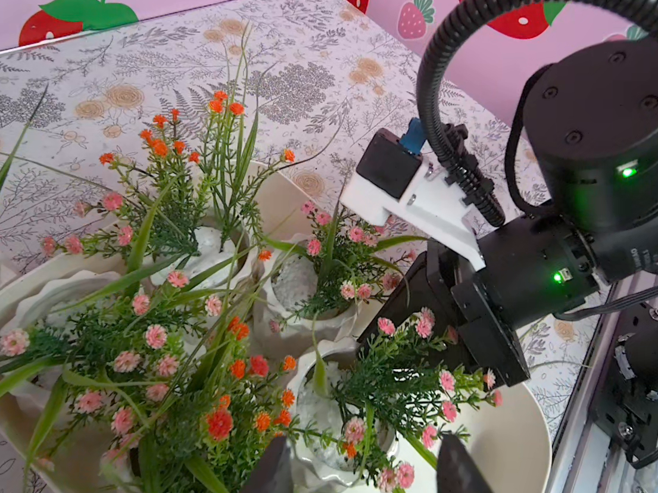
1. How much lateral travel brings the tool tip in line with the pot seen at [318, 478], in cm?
It's 3 cm to the left.
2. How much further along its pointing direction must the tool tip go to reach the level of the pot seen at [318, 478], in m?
The pot seen at [318, 478]: 0.07 m.
